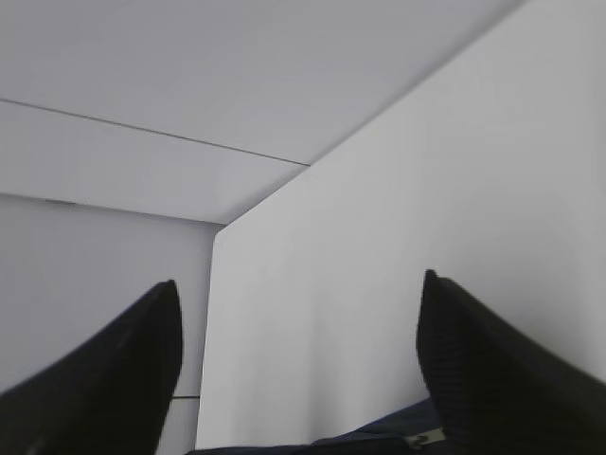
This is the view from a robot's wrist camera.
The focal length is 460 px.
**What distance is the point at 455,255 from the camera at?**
about 309 millimetres

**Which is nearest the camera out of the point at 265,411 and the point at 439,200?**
the point at 439,200

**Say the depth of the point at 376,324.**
about 375 millimetres

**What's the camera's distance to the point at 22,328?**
about 680 millimetres

